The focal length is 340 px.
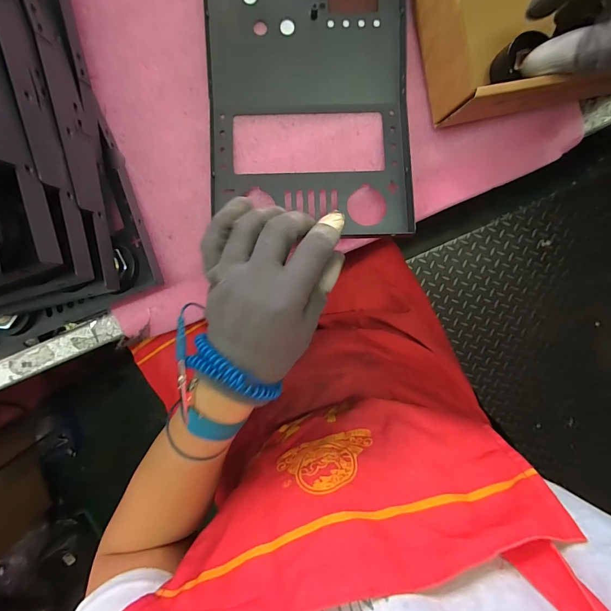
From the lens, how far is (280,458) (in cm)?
29.3

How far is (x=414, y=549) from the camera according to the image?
20.6 centimetres

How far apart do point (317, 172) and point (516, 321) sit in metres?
1.044

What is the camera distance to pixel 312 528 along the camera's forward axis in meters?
0.227

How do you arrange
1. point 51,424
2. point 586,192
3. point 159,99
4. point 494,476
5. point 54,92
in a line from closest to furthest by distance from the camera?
1. point 54,92
2. point 494,476
3. point 159,99
4. point 51,424
5. point 586,192

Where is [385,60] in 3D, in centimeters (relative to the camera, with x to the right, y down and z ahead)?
(6.4, -19.4, 26.5)

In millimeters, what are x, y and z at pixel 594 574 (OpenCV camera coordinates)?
(139, 129, 177)

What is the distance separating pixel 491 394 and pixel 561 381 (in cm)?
24.8

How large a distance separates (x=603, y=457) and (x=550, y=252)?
66.8 centimetres

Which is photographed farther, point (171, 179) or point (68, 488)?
point (68, 488)

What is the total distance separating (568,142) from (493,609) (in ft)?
1.085

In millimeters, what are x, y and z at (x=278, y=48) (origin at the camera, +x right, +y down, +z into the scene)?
(-21, -203, 261)

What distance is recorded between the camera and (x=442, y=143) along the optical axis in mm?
278

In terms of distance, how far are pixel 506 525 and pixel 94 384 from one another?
1.175 meters

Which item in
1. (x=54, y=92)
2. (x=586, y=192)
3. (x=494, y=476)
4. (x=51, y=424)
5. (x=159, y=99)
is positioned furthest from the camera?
(x=586, y=192)

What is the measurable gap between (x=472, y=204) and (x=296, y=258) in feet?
3.102

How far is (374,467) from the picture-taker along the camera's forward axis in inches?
10.11

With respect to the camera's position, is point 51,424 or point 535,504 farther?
point 51,424

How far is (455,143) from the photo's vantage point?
0.910ft

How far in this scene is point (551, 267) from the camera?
107.6 centimetres

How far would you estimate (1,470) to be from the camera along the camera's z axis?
0.823 meters

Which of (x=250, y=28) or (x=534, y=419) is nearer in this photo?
(x=250, y=28)

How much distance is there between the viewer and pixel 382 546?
0.690 ft
